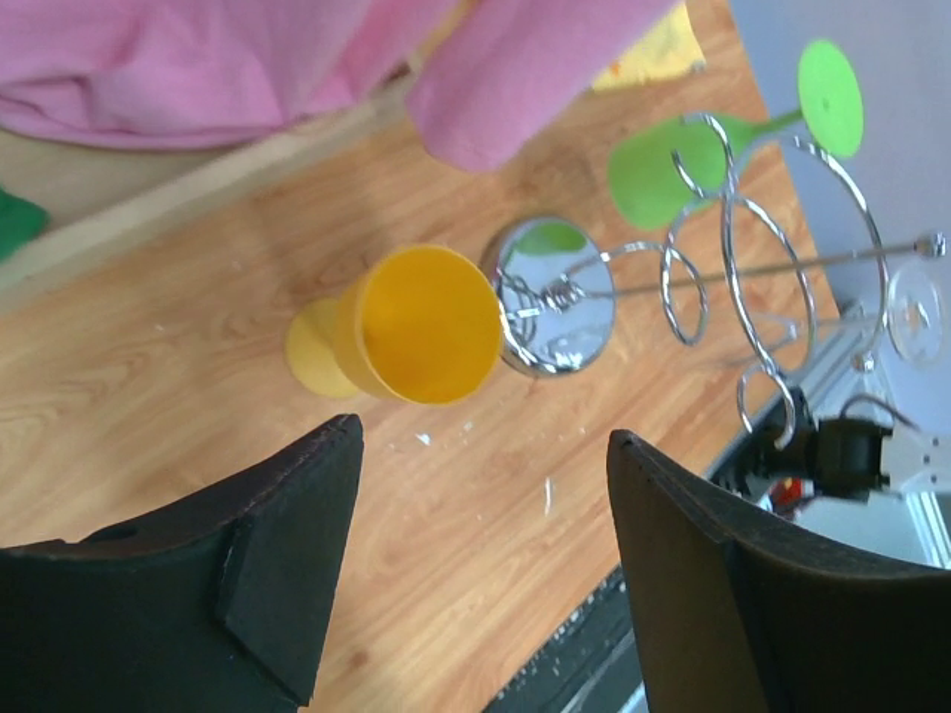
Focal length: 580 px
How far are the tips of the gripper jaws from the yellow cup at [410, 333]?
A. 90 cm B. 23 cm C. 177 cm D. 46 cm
B. 23 cm

